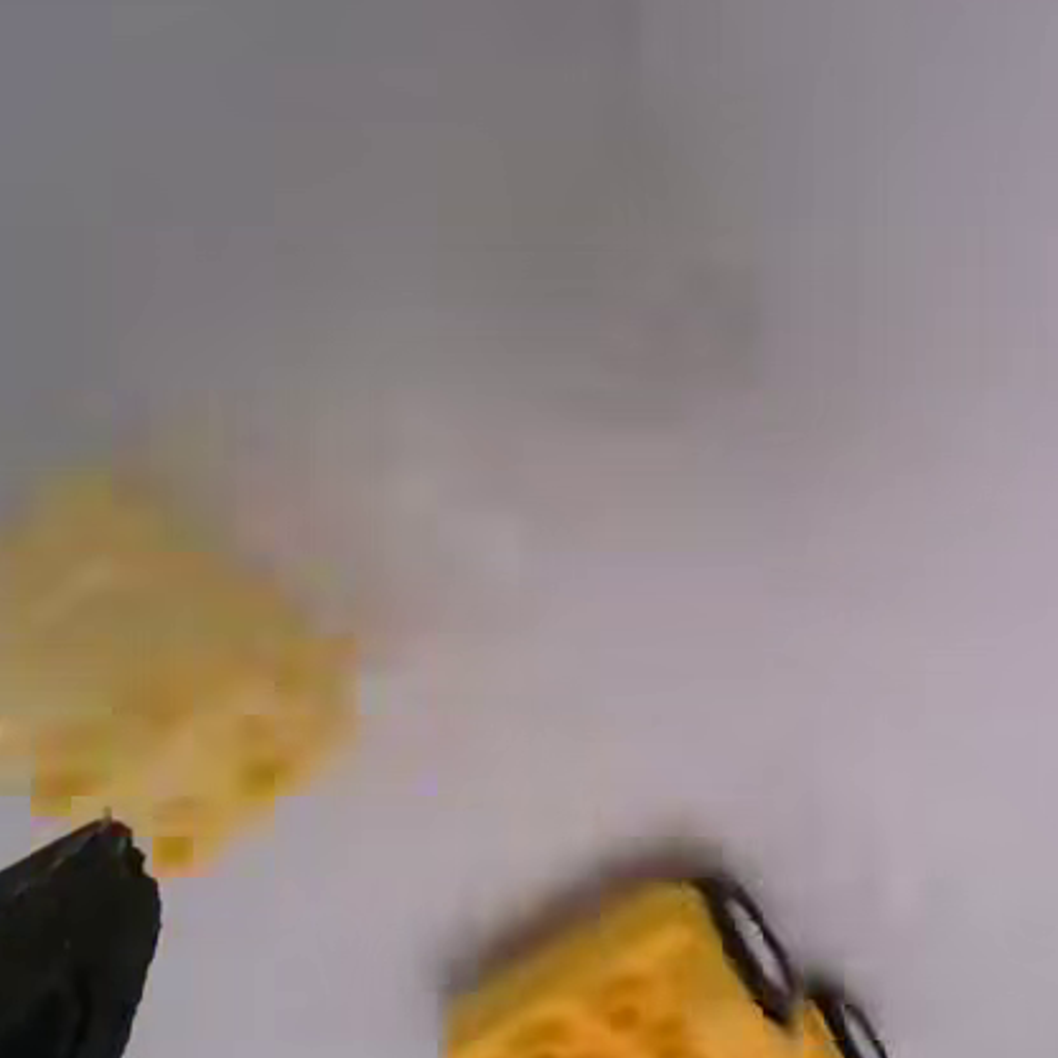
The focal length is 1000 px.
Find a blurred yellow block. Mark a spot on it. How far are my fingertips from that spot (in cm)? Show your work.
Where the fingertips would meet: at (627, 881), depth ≈ 9.5 cm
Blurred yellow block: at (143, 680), depth ≈ 12.2 cm
Ahead = object depth - fingertip depth = 12.2 - 9.5 = 2.7 cm
Right of the fingertips ≈ -5.9 cm
Down from the fingertips ≈ -1.5 cm
Distance = sqrt(ahead^2 + right^2 + down^2) = sqrt(2.7^2 + (-5.9)^2 + (-1.5)^2) = 6.7 cm
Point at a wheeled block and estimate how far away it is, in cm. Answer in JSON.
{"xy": [649, 1018], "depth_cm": 16.6}
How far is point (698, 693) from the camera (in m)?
0.16
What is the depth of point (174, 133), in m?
0.11
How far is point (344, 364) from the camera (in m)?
0.12
